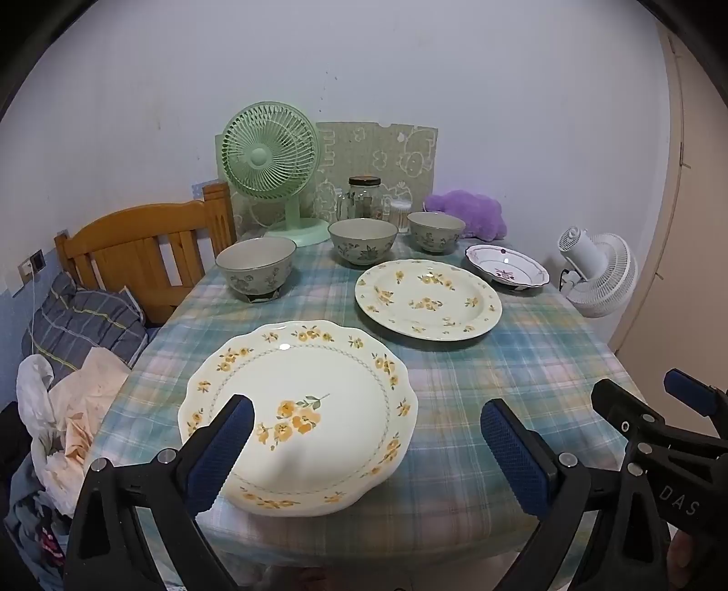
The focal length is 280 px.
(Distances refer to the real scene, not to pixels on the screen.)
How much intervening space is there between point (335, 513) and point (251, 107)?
608 mm

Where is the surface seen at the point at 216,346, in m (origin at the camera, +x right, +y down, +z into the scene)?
(-0.191, 0.038, 0.318)

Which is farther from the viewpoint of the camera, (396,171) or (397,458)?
(396,171)

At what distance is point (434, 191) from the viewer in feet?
2.240

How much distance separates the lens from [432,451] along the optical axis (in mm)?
219

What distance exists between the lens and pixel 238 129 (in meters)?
0.398

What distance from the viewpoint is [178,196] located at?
0.633 meters

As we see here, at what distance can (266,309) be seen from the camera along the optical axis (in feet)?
1.265

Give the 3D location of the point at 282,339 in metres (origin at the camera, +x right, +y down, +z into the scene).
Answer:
(-0.093, 0.025, 0.300)

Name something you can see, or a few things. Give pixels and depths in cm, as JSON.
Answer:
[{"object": "green fan", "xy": [269, 155], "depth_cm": 42.4}, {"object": "wooden headboard", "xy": [137, 255], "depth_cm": 69.2}, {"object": "small purple-patterned plate", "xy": [508, 271], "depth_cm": 50.7}, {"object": "purple plush", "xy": [473, 214], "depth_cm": 62.8}, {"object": "round yellow-flowered plate", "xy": [428, 298], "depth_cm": 40.9}, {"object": "plaid-clothed table", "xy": [523, 364], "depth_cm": 30.5}]

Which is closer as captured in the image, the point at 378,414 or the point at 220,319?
the point at 378,414

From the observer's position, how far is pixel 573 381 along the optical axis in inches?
10.89

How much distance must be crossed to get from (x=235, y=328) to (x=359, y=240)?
9.06 inches

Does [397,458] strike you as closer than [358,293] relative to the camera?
Yes

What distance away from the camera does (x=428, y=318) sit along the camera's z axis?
1.216ft

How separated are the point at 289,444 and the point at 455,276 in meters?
0.342

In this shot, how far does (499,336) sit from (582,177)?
753 millimetres

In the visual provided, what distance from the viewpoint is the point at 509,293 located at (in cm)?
44.5
